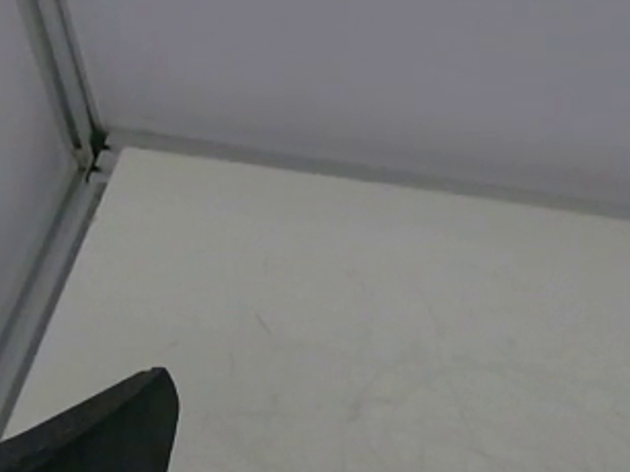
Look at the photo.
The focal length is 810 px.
**Distance of the spot at pixel [468, 259] from camera < 0.3 metres? Yes or no?**
no

**How far back from the lens is the spot at pixel [214, 448]? Reply in plain English.**
Roughly 0.622 metres from the viewpoint.

**In this picture, how far from the camera is the spot at pixel [21, 306]? Reply in plain English.**
Estimated at 0.728 metres.

**What's the as-the-crow-flies distance from the spot at pixel [214, 317] to the spot at pixel [509, 378]? Reply in plain English.**
About 0.256 metres, straight-line.

**checking depth order, the spot at pixel [91, 185] or the spot at pixel [509, 378] nearer the camera? Reply in plain English.**
Closer: the spot at pixel [509, 378]

**Where along the depth axis is the spot at pixel [214, 317], counting from the camera? Reply in plain English.**
I'd estimate 0.700 metres.

**Tell me how far it is between the spot at pixel [21, 306] and the spot at pixel [91, 185]. Reply in plain English.**
I get 0.144 metres.

